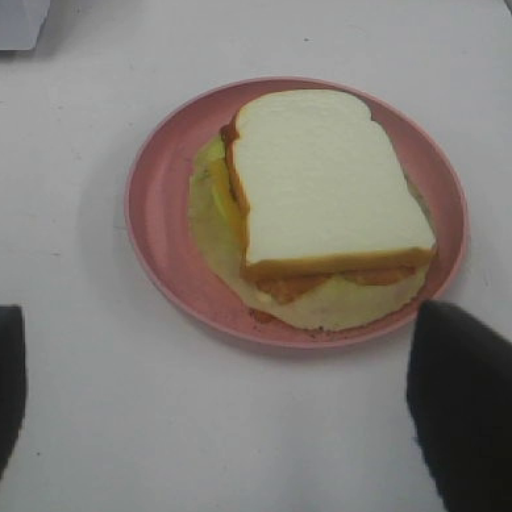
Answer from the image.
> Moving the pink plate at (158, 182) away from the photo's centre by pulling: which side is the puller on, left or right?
left
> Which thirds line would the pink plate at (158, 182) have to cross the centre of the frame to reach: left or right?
right
